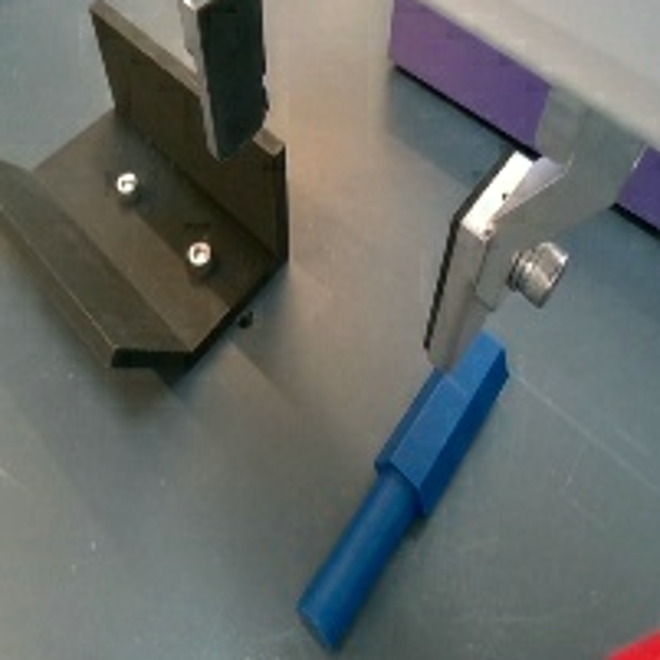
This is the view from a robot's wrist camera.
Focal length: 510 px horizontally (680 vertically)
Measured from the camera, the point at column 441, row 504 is seven inches away.
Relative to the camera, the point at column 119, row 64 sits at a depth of nine inches.
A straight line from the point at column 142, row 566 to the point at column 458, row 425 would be four inches long.
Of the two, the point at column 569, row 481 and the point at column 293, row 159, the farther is the point at column 293, row 159.
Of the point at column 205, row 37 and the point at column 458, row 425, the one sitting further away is the point at column 458, row 425.
